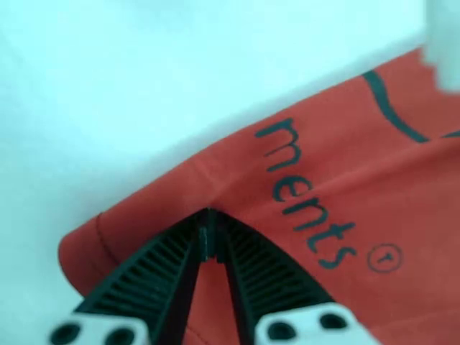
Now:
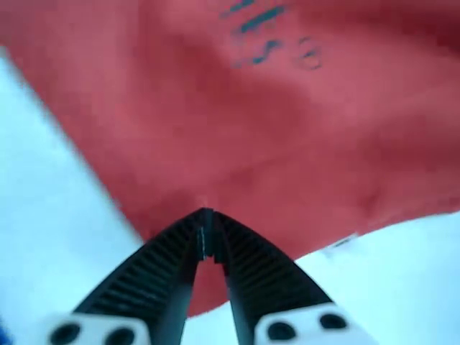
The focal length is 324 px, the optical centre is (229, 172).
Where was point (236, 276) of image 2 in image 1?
on the gripper
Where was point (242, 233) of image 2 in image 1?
on the gripper
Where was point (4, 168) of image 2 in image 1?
hidden
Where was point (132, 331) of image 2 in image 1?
on the gripper
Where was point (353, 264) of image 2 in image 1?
out of view
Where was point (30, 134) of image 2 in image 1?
hidden
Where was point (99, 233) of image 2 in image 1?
out of view
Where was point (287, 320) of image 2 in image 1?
on the gripper
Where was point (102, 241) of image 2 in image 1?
out of view
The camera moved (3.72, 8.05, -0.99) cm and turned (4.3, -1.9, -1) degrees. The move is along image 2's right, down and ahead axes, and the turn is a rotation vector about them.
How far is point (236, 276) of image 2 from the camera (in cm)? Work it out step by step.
Same point in image 1: it moves with the camera, so can't triangulate
Depth ≈ 9.4 cm
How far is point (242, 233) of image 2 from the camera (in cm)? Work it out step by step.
Same point in image 1: it moves with the camera, so can't triangulate
Depth ≈ 11.4 cm
